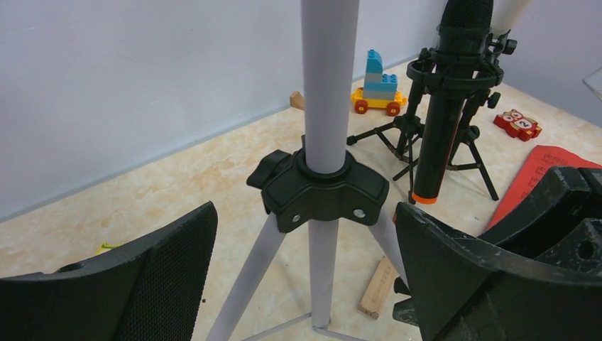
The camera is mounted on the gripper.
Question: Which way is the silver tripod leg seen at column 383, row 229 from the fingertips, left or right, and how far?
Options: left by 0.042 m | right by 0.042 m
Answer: right by 0.042 m

